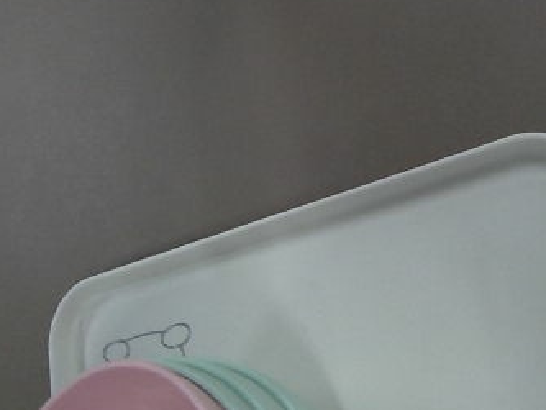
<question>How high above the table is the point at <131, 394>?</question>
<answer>8.1 cm</answer>
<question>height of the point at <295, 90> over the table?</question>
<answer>0.0 cm</answer>
